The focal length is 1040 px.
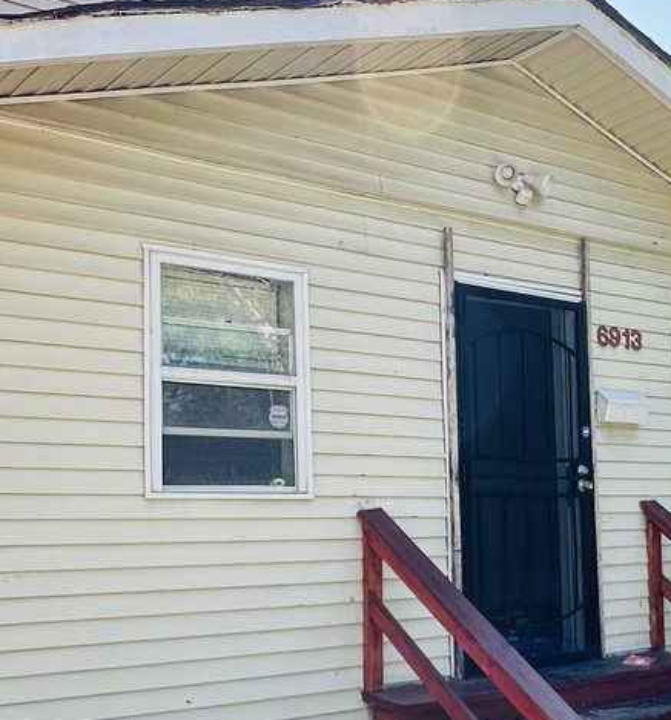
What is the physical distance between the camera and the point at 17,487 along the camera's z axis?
4.10 metres

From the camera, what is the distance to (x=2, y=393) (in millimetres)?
4114

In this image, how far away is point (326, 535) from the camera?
4.87 metres

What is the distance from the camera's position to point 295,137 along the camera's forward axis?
5015 millimetres

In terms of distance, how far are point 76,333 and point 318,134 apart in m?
1.61

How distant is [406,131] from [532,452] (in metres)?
1.95

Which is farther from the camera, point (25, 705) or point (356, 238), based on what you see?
point (356, 238)

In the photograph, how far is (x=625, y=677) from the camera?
5.42 meters

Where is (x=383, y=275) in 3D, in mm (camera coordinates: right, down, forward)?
(244, -429, 5260)

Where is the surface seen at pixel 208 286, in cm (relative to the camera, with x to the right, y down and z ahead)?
(-58, -34, 474)

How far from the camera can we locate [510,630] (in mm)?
5745

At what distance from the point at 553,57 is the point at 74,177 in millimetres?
2788

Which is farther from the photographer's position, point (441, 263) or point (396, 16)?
point (441, 263)

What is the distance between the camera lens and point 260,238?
486 centimetres

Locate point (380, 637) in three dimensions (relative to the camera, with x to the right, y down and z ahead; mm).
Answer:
(211, 1298, 4889)

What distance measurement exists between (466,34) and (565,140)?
4.68ft

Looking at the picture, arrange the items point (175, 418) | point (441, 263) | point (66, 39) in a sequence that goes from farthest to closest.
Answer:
point (441, 263), point (175, 418), point (66, 39)

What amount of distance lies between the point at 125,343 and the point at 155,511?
2.37 ft

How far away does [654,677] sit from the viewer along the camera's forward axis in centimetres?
557

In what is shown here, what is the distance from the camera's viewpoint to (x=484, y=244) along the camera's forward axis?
18.6 feet

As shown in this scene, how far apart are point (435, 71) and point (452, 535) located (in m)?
2.42

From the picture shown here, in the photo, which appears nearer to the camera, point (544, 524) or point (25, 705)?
point (25, 705)

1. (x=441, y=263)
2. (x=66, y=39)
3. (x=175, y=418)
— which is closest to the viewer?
(x=66, y=39)
